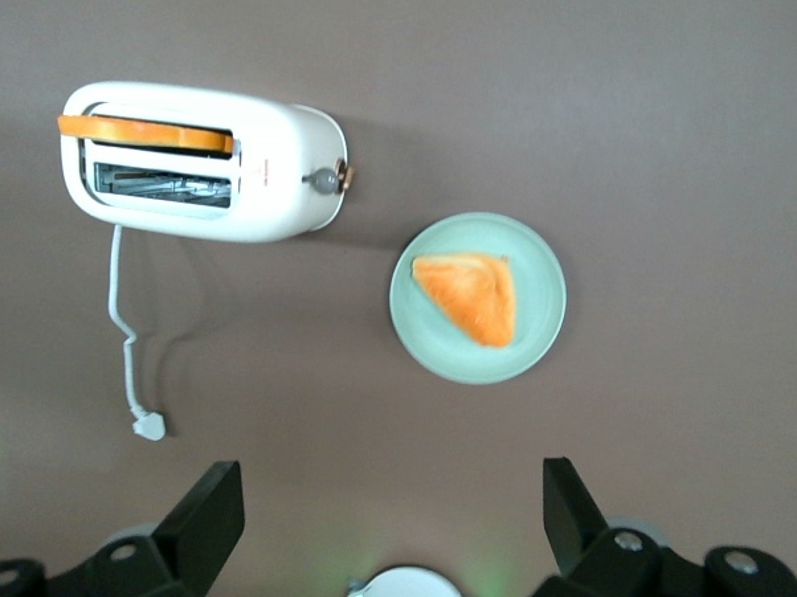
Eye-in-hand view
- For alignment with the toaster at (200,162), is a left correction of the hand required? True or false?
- true
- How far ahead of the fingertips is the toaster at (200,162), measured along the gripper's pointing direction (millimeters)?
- 305 millimeters
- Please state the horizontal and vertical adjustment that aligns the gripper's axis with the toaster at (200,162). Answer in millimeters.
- 192 millimeters to the left, 119 millimeters up
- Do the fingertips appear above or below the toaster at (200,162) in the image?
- below
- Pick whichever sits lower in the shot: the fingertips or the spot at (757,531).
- the spot at (757,531)
